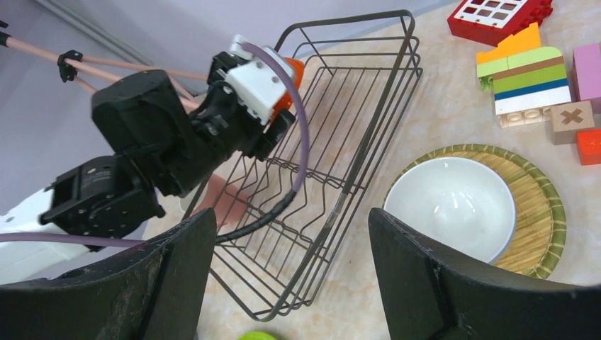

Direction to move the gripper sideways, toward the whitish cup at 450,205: right.
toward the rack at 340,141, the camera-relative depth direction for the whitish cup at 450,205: farther
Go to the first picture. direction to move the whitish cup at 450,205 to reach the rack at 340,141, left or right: left
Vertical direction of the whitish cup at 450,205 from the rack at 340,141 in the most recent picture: down
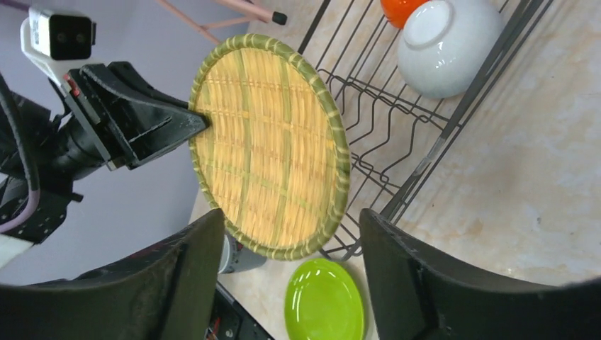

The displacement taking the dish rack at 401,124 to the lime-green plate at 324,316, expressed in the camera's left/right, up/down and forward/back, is 0.107 m to the left, 0.277 m down and 0.016 m forward.
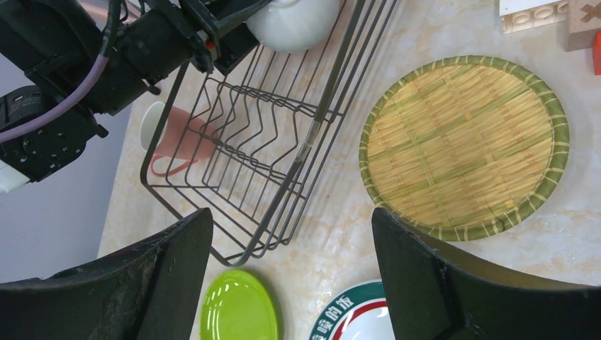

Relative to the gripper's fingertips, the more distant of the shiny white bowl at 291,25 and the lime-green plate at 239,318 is the lime-green plate.
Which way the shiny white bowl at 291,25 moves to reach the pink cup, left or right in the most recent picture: left.
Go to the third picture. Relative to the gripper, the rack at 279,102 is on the left.
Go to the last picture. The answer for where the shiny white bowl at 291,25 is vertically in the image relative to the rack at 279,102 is up.
